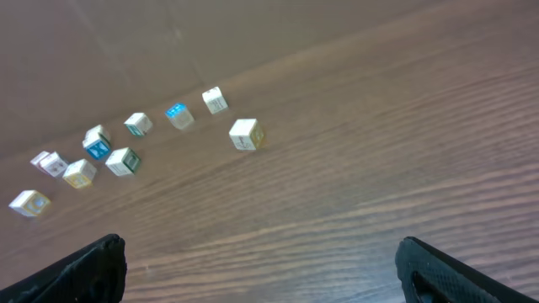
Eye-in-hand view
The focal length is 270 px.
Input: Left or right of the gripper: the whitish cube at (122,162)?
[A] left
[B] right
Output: A
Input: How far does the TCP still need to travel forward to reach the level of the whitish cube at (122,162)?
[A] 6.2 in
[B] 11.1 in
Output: B
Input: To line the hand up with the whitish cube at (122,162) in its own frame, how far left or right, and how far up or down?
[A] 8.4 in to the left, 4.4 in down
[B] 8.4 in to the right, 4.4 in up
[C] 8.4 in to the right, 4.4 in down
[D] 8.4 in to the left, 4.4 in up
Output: A
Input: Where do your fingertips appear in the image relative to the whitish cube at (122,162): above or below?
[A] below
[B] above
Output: A
